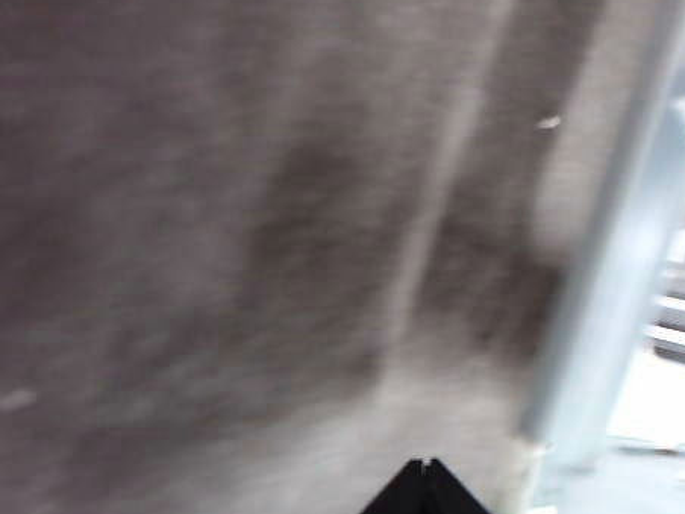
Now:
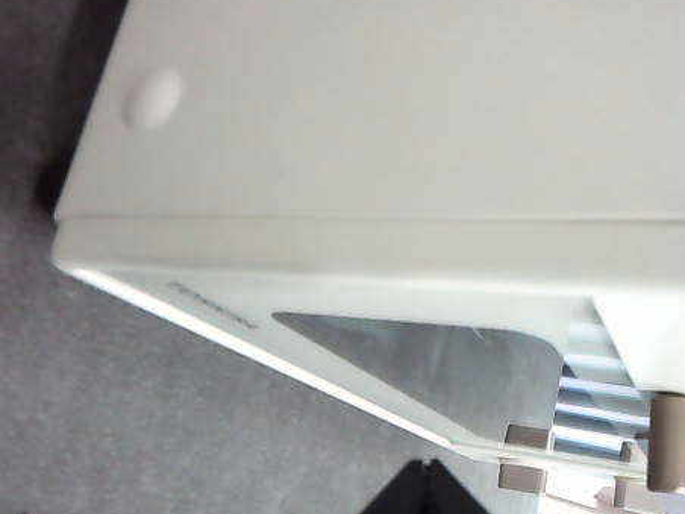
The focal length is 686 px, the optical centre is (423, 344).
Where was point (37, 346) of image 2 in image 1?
out of view
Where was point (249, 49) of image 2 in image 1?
out of view
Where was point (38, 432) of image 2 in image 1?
[571, 13]
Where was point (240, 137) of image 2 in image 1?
out of view
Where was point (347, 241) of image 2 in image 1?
out of view
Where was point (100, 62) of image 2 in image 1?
out of view
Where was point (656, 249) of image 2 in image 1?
out of view
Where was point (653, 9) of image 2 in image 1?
out of view
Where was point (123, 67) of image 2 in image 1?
out of view
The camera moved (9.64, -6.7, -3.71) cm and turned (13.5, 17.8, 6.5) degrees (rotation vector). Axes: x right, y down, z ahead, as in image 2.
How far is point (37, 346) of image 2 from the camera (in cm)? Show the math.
Match in image 1: out of view, so can't triangulate
Depth by eye ≈ 21.8 cm
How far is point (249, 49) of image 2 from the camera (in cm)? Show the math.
Match in image 1: out of view, so can't triangulate
Depth by eye ≈ 17.8 cm
